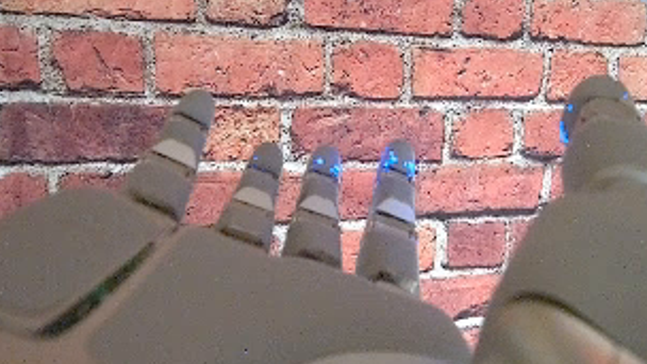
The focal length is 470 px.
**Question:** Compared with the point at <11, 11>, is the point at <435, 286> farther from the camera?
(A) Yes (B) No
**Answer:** A

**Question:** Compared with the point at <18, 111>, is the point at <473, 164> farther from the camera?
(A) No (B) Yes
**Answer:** B

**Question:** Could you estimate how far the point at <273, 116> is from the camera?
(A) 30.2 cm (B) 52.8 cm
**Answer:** B

